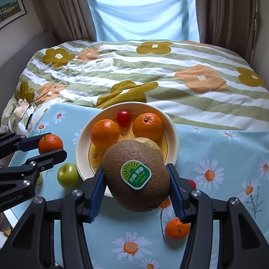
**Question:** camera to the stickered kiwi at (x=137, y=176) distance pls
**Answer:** Approximately 8.9 centimetres.

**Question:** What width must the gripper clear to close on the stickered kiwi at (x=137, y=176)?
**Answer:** Around 4.6 centimetres across.

